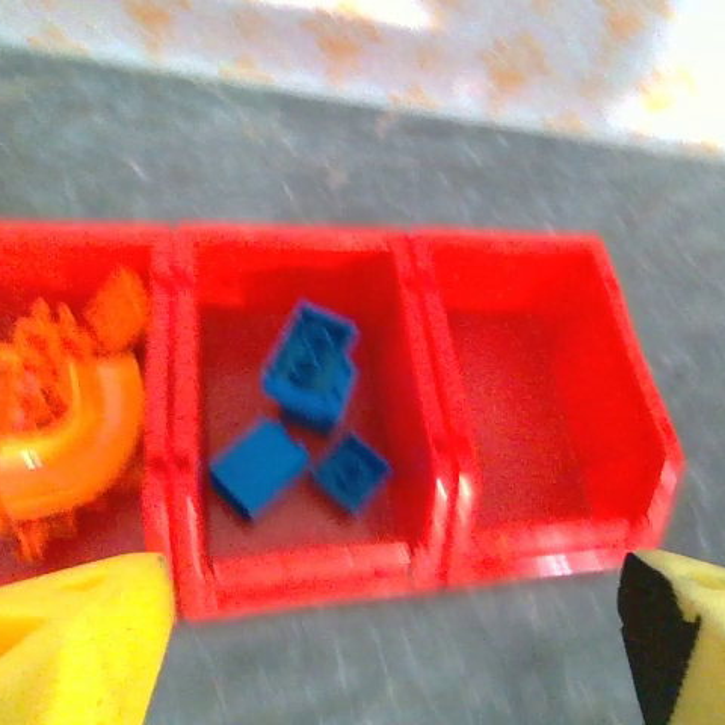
how far is the blue brick @ (x=311, y=373) off the gripper centerline, left or right?
left: 3.8 centimetres
sideways offset the blue lego @ (x=263, y=461) vs gripper
left: 6.1 centimetres
Please estimate how far the blue brick @ (x=311, y=373) lies ahead of the gripper tips along its pointing axis.
19.4 centimetres
How far in front of the tool tip does the blue lego @ (x=263, y=461) sit along the tool axis, ignoring sideways offset?
17.2 centimetres
